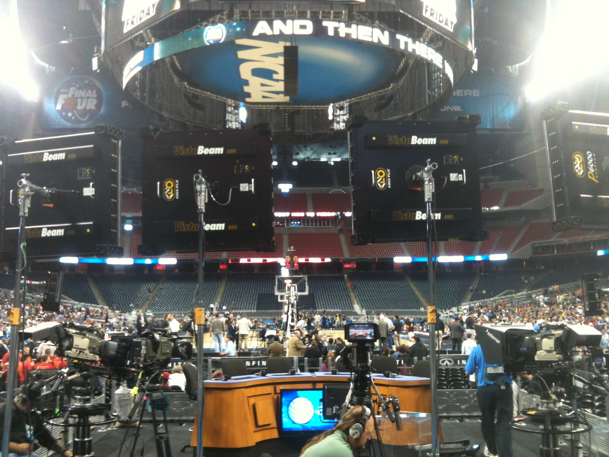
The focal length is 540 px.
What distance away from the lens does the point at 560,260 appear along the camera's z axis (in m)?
38.7

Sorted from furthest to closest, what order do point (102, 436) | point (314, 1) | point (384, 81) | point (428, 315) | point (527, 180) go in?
1. point (527, 180)
2. point (384, 81)
3. point (314, 1)
4. point (102, 436)
5. point (428, 315)

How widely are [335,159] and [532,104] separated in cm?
1463

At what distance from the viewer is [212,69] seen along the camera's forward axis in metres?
16.8

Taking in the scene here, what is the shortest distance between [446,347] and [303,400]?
12475 millimetres

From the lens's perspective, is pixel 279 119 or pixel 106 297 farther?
pixel 106 297

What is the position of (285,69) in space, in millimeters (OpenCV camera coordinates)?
(-472, -4041, 13828)

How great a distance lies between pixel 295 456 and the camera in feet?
24.3

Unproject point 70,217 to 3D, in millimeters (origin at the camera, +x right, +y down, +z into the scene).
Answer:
(-2970, -141, 6902)

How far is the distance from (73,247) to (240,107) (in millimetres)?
13734

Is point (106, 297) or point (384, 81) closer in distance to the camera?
point (384, 81)

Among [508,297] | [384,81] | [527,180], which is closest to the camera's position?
[384,81]

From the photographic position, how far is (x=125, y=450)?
779 centimetres

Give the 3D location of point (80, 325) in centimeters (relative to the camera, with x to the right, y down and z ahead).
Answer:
(-284, 123, 691)

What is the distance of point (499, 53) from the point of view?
1341 inches

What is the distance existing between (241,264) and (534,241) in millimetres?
21614

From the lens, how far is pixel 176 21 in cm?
2486

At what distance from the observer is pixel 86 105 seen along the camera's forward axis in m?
36.5

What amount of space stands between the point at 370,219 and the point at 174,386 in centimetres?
617

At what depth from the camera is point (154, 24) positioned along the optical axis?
12.8 meters

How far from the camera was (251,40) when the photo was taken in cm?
1519

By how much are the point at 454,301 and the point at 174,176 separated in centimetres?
3269
